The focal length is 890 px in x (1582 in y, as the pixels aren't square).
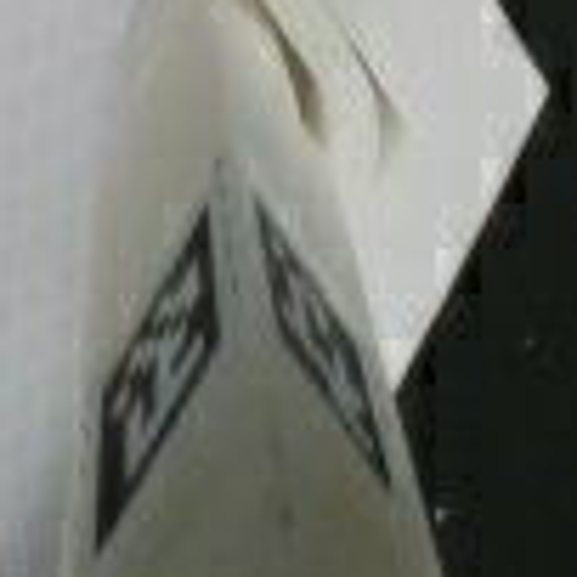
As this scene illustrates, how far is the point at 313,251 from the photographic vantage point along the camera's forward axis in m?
0.121

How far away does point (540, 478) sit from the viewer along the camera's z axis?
8.86 inches

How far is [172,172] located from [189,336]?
0.029 m

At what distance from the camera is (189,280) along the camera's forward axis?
4.12 inches

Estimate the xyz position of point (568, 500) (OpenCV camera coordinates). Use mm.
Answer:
(71, 30, 228)

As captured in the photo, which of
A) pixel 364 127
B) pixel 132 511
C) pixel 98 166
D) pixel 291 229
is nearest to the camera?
pixel 132 511

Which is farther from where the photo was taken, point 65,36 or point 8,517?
point 8,517

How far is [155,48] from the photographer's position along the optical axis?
157mm

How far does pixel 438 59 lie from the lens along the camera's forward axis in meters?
0.162

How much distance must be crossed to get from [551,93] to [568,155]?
0.010 meters

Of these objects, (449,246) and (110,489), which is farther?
(449,246)

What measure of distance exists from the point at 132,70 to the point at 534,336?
0.105m

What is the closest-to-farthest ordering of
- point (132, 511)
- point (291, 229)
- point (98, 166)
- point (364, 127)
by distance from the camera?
1. point (132, 511)
2. point (291, 229)
3. point (364, 127)
4. point (98, 166)

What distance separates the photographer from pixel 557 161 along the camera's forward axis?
8.04 inches

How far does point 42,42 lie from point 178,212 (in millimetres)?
72

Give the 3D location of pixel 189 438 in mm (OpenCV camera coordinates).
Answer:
(-10, 8, 89)

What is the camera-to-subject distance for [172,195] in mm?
121

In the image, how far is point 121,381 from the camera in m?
0.110

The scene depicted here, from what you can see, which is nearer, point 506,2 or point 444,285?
point 444,285

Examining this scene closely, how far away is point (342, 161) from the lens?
16.4cm

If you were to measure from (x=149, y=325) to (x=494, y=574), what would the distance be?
144mm

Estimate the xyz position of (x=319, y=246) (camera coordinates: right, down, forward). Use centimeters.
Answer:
(0.4, -0.3, 12.4)
